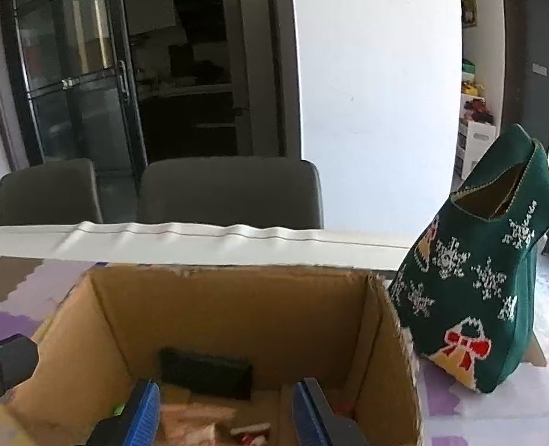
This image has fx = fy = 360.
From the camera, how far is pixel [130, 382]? 32.1 cm
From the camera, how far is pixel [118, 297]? 27.4 cm
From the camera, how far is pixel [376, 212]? 140.7 cm
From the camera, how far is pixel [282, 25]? 113.7 cm
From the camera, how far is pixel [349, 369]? 30.3 cm
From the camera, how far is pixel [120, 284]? 26.8 cm
